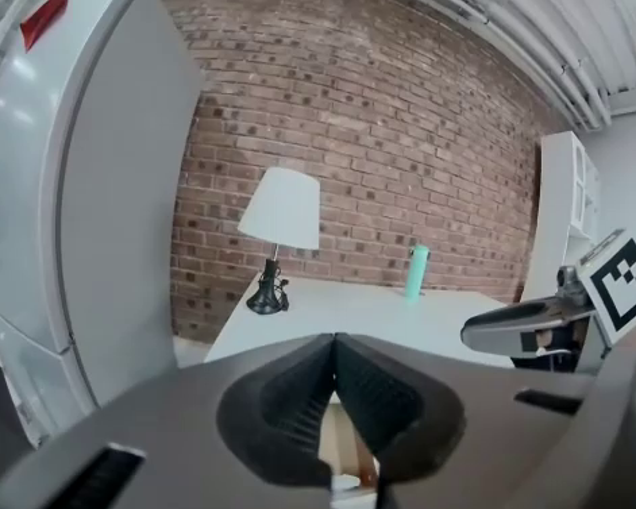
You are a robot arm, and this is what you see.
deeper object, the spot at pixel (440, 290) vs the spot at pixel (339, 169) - the spot at pixel (440, 290)
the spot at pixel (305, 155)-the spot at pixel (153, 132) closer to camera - the spot at pixel (153, 132)
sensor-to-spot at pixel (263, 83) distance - 702 millimeters
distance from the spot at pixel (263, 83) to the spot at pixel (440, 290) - 1359 millimeters
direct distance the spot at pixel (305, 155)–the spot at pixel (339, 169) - 156 millimeters
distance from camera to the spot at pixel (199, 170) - 748 millimeters
